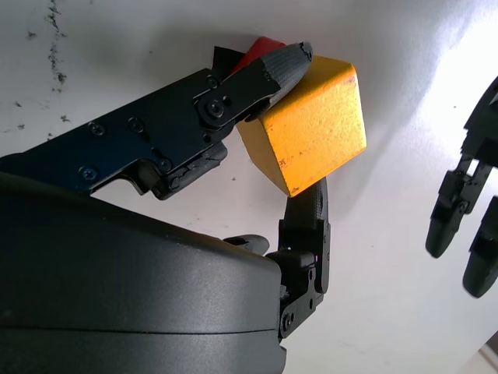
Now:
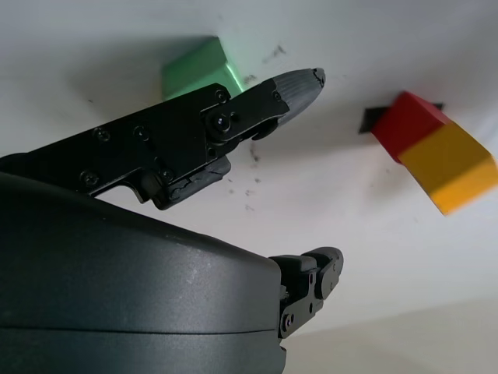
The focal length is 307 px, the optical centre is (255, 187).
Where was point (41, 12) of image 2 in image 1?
out of view
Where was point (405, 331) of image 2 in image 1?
out of view
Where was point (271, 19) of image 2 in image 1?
out of view
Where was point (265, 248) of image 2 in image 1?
hidden
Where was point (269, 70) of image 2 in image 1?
out of view
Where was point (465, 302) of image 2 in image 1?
out of view
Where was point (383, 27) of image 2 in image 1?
out of view
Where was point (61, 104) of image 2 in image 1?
out of view
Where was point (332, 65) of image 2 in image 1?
out of view
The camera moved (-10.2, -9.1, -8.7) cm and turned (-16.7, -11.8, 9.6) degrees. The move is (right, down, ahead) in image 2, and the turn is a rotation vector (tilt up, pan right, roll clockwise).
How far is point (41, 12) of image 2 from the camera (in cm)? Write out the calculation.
Same point in image 1: out of view, so can't triangulate
Depth ≈ 18.9 cm
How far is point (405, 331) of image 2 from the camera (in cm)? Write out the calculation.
Same point in image 1: out of view, so can't triangulate
Depth ≈ 71.4 cm
